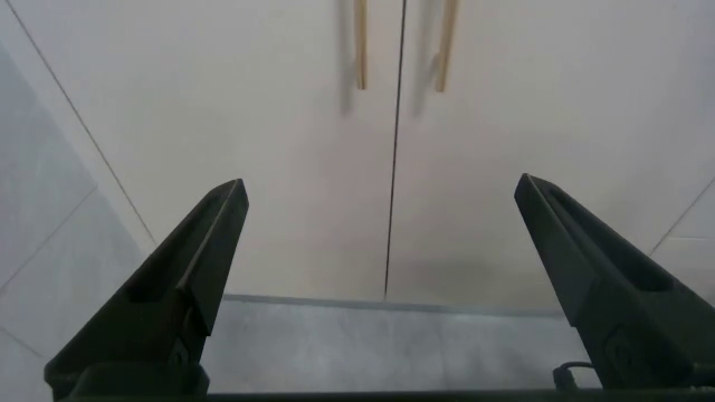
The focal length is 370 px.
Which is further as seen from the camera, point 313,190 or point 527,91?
point 313,190

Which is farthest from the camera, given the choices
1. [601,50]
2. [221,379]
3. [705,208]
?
[221,379]

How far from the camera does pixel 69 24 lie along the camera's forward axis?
38.7 centimetres

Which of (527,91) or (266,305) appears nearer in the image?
(527,91)

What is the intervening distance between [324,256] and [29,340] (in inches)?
16.28

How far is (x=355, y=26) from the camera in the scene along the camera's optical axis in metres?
0.346

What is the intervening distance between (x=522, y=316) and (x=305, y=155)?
0.654 m

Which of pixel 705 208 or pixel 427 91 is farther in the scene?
pixel 705 208

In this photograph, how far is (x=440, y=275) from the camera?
0.654 metres

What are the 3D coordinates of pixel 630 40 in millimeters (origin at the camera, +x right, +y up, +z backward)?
(270, 161, -354)

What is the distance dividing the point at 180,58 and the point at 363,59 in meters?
0.205

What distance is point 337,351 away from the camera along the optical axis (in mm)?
797

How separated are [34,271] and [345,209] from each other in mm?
417

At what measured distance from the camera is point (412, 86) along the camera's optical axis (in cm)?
40.6

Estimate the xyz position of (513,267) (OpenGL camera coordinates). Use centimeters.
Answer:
(26.8, -10.7, -62.0)

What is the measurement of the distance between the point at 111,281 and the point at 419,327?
61.4cm

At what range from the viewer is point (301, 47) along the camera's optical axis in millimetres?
384

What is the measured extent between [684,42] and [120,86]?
0.607 metres

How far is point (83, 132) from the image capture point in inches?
19.21

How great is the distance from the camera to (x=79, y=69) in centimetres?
42.3

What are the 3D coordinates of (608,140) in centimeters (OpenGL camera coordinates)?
(30.3, 7.7, -43.4)

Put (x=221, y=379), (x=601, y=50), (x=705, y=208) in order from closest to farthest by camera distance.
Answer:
(x=601, y=50)
(x=705, y=208)
(x=221, y=379)

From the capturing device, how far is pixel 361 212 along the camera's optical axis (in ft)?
1.824
